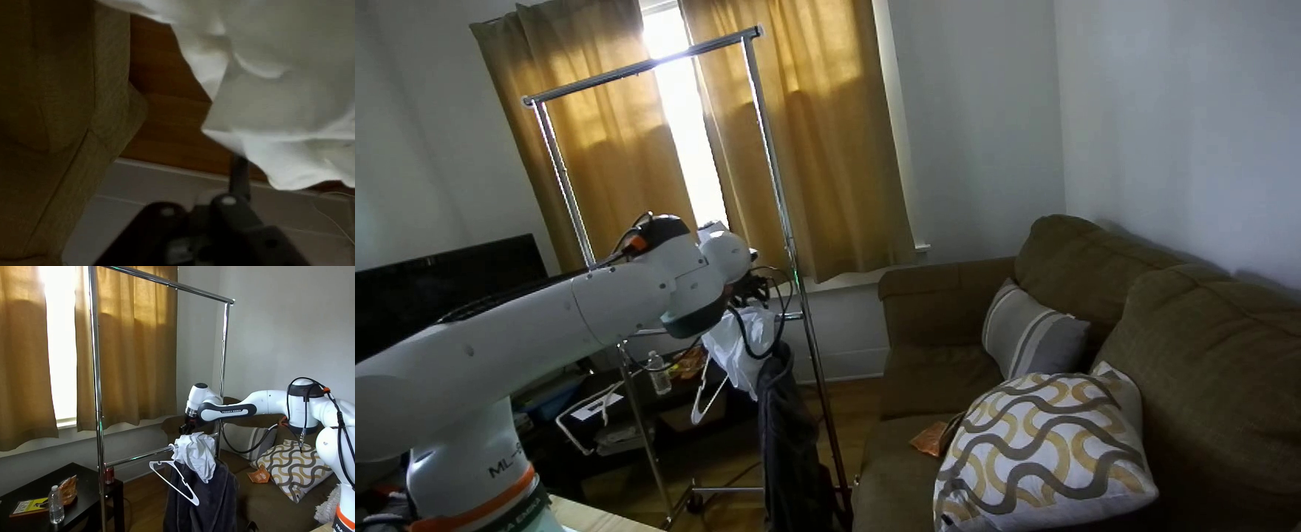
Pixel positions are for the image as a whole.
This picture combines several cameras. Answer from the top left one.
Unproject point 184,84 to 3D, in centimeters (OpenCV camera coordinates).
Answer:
(2.5, -14.7, 120.1)

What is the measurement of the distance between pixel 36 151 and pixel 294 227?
843mm

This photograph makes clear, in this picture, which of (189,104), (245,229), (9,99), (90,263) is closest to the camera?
(245,229)

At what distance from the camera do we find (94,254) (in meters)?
1.18

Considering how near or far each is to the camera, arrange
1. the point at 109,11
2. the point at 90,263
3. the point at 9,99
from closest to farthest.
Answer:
the point at 9,99 → the point at 109,11 → the point at 90,263

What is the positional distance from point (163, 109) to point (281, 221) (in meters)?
0.54

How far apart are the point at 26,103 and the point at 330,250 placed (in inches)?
38.53

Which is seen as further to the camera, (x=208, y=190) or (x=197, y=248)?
(x=208, y=190)

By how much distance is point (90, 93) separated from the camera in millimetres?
826

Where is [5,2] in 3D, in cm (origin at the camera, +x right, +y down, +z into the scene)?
(-23.8, -18.4, 59.9)

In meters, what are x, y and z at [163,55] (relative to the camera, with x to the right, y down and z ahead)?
(-0.038, -0.223, 1.152)

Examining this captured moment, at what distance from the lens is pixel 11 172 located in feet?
2.60

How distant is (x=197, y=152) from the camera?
1385mm

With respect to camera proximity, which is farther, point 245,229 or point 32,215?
point 32,215

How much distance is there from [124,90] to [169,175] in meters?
0.47

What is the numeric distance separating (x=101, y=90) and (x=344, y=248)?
0.90 m

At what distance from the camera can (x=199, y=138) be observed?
4.396 feet

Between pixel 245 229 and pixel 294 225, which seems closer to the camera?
pixel 245 229

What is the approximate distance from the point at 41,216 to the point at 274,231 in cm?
72.8

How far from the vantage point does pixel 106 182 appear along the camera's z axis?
4.571 feet

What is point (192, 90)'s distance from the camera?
1.21 m

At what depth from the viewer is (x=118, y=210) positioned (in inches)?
51.32

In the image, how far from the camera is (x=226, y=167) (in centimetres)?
140.2
